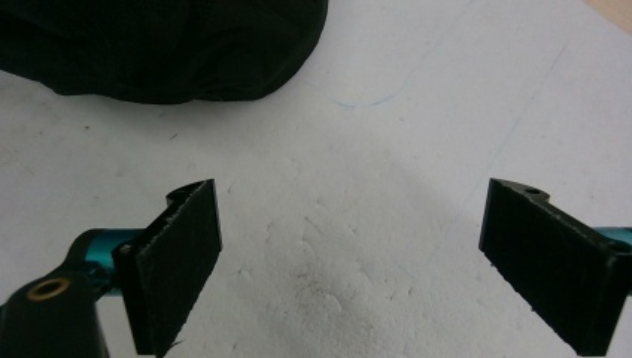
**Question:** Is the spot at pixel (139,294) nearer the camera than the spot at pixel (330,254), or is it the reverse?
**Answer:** The spot at pixel (139,294)

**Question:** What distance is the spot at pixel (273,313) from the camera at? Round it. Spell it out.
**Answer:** Fifteen centimetres

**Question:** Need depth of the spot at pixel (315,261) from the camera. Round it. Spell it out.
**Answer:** Sixteen centimetres

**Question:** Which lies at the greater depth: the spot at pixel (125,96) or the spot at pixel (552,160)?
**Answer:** The spot at pixel (552,160)

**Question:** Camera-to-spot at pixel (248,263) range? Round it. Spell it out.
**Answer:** Sixteen centimetres

